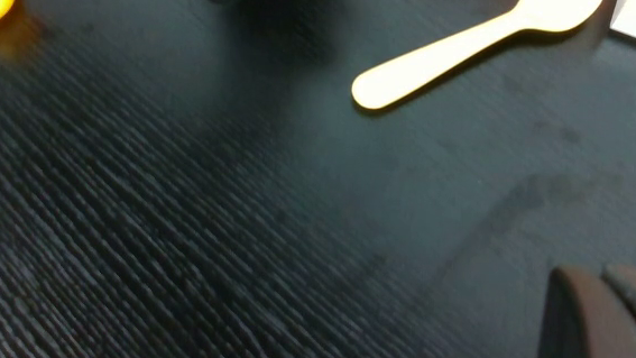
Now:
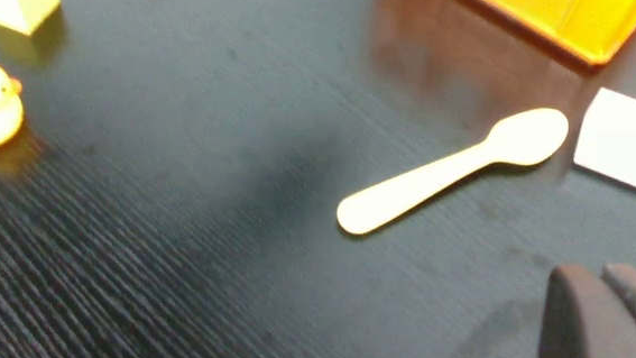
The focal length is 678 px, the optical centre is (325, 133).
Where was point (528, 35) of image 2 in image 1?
out of view
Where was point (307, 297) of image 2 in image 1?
[321, 175]
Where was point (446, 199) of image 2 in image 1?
[469, 72]
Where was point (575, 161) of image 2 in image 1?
[612, 27]
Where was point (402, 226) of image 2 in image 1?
[420, 101]
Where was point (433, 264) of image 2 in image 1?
[453, 139]
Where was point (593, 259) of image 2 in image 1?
[628, 133]
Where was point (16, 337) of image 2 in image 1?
[22, 218]
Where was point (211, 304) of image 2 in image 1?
[221, 183]
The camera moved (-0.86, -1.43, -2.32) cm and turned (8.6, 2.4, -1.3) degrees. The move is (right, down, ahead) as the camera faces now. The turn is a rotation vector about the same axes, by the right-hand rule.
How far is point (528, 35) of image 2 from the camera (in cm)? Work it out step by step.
In image 1: out of view, so can't triangulate
Depth ≈ 50.9 cm
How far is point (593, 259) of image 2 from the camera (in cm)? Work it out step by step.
In image 1: (628, 133)
Lens distortion: small
Corrected for the turn = (628, 133) rotated by (-8.6, -2.4, 1.3) degrees = (597, 241)
Parallax in y = 241 − 259 = -18 px
Pixels from centre = 241 − 133 = 108 px
Depth = (focal length × move down − pixels from centre × move ahead) / parallax = (678 × (-1.43) − 108 × (-2.32)) / (-18) = (-969.54 − (-250.56)) / (-18) = -718.98 / (-18) = 39.9 cm
